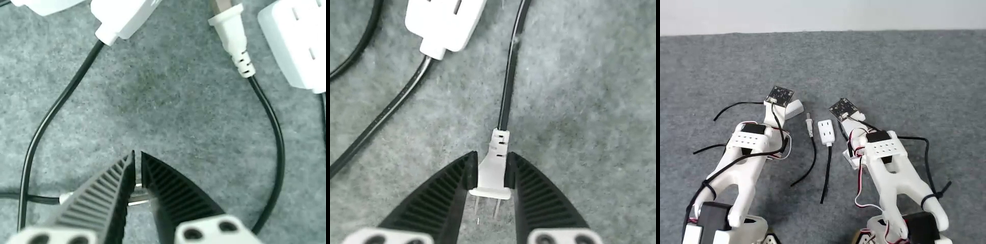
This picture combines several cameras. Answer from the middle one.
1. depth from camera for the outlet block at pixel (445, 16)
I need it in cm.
11.1 cm
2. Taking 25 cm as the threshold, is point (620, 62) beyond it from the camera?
No
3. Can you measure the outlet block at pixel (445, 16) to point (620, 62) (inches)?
4.1 in
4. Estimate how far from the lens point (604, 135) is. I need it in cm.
15.3 cm
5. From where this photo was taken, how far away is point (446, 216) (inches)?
3.4 in
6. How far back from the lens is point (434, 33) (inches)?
4.5 in
